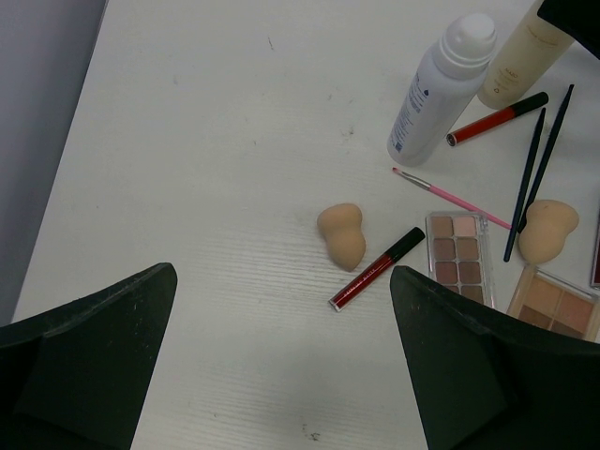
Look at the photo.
Q1. If the beige sponge were knocked directly away from the eyeshadow palette, would it slide toward the right or left edge of the picture?
A1. left

Q2. To swap the places of the eyeshadow palette and the beige sponge, which way in the image must the eyeshadow palette move, left or right?
A2. left

